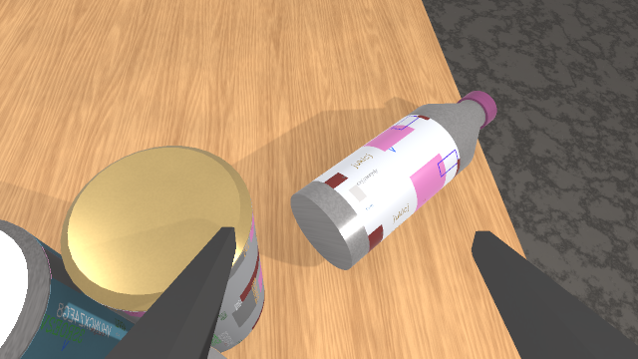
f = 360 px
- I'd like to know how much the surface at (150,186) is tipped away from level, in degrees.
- 0°.
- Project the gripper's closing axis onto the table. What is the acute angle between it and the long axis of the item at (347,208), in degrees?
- 42°.
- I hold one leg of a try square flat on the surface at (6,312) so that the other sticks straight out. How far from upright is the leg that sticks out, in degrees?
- 0°.
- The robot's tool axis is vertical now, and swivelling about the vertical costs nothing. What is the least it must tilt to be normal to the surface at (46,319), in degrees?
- 89°.
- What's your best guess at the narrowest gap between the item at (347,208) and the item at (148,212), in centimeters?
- 4.0 cm.
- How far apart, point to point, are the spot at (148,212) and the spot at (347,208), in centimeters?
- 11.2 cm.
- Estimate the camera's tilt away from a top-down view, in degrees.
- 33°.
